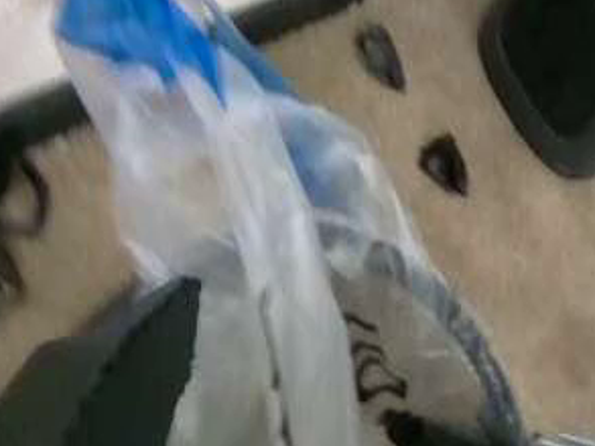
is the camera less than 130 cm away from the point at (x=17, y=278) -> Yes.
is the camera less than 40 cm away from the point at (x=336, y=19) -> No.
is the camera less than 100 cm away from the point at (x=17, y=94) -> Yes.
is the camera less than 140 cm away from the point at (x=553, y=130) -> Yes.
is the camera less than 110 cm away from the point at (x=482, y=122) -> Yes.
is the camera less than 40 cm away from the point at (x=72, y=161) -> No.
